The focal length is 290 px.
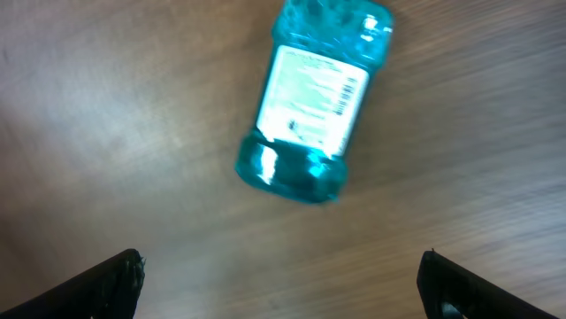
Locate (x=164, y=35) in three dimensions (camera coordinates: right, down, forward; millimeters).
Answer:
(-88, -95, 218)

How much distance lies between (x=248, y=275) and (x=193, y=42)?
7.89 inches

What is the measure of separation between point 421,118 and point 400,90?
27mm

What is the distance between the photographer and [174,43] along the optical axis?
0.719 ft

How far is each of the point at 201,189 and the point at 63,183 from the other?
0.13 metres

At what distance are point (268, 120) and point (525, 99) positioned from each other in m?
0.19

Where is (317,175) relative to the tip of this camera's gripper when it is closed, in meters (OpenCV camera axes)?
(0.025, -0.024, 0.093)

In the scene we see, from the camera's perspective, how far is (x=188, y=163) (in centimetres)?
23.9

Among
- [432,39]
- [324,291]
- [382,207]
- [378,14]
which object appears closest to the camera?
[378,14]

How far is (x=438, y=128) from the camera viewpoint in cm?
21.7

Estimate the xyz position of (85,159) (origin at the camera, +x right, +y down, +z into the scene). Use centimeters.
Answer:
(-16.8, 0.0, 24.5)

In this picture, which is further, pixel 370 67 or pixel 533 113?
pixel 533 113

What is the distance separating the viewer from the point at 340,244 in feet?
0.80

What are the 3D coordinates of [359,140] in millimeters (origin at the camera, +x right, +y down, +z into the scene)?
(62, -14, 223)

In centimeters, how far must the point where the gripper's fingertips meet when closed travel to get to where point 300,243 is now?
15.7

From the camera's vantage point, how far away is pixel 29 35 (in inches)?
8.93

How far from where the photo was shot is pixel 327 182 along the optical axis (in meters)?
0.19

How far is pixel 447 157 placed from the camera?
0.22 meters

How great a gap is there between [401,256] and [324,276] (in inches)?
2.69

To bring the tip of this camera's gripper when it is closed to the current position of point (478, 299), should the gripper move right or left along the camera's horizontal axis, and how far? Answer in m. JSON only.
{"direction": "right", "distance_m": 0.047}

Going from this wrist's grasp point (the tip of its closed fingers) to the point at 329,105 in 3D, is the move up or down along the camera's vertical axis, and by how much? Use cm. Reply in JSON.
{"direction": "up", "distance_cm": 6.8}

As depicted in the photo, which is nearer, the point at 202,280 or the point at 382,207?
the point at 382,207

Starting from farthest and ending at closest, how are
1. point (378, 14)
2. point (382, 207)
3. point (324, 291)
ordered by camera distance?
1. point (324, 291)
2. point (382, 207)
3. point (378, 14)

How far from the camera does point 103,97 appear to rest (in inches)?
9.16

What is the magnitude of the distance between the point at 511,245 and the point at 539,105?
11.2cm

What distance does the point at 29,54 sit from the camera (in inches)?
9.05
